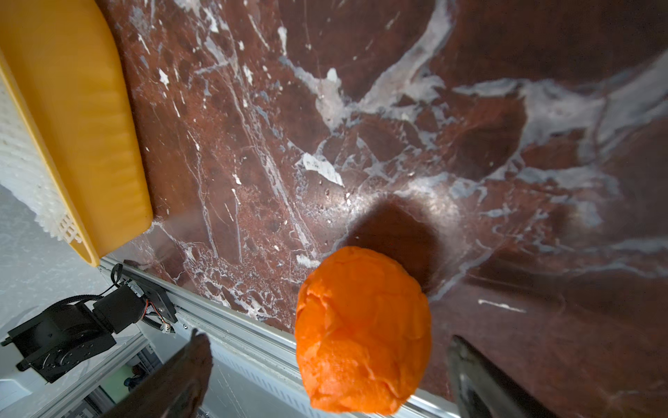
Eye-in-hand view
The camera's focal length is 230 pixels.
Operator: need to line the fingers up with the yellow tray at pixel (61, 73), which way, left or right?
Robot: My answer: left.
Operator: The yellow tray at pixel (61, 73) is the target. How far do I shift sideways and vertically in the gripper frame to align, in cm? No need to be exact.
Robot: It's 17 centimetres left and 9 centimetres up.
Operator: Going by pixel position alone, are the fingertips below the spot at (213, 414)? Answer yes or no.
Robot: No.
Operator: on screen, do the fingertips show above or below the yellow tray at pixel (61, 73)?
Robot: The fingertips appear below the yellow tray at pixel (61, 73) in the frame.
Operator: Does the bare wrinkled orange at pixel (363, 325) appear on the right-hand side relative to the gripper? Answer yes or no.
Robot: Yes
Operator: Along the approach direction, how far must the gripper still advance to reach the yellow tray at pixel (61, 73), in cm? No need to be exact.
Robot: About 10 centimetres.
